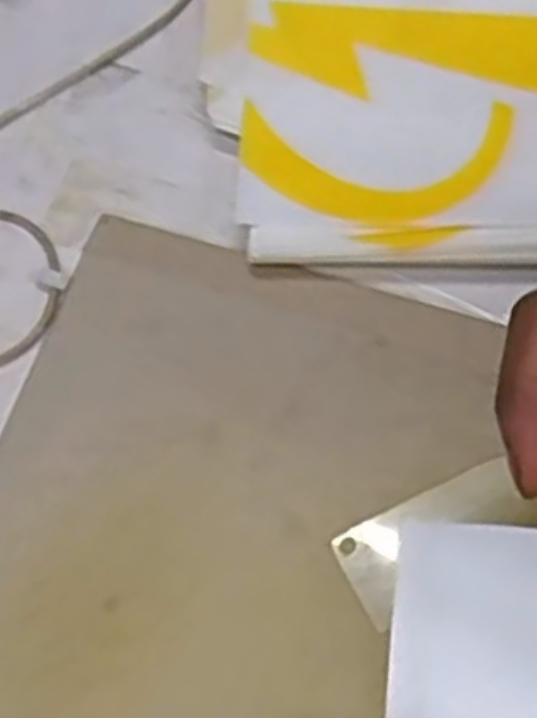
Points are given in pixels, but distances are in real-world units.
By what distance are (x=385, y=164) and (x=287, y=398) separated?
0.356 feet

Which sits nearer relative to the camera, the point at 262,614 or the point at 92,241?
the point at 262,614

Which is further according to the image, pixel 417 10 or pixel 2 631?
pixel 417 10

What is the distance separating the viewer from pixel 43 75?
1.572 ft

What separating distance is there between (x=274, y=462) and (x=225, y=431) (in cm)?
2.4

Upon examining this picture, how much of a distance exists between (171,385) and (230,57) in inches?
5.91

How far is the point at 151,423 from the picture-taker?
0.41 metres

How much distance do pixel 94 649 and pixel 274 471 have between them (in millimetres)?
95

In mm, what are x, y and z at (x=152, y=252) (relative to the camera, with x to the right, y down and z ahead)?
(-49, -45, 441)

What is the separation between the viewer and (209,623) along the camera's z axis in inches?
15.00

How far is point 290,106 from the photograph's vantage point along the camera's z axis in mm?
445

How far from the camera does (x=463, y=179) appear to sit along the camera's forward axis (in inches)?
16.62

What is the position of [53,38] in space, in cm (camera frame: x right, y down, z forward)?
(-10.1, -15.0, 49.1)

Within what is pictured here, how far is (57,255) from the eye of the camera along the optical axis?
1.458ft

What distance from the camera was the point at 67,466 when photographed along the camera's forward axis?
40.9 cm

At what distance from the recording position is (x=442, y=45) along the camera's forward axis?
45.4 centimetres

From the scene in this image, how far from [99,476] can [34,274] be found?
0.10 meters

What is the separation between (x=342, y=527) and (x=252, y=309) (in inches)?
3.89

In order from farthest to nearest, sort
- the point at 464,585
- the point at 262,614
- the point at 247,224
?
the point at 247,224 > the point at 262,614 > the point at 464,585

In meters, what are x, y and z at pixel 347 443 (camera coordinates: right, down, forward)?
(0.032, 0.034, 0.405)

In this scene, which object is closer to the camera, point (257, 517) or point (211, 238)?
point (257, 517)

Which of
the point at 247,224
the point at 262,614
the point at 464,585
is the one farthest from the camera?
the point at 247,224

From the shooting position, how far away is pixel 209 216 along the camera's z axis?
44.6 centimetres
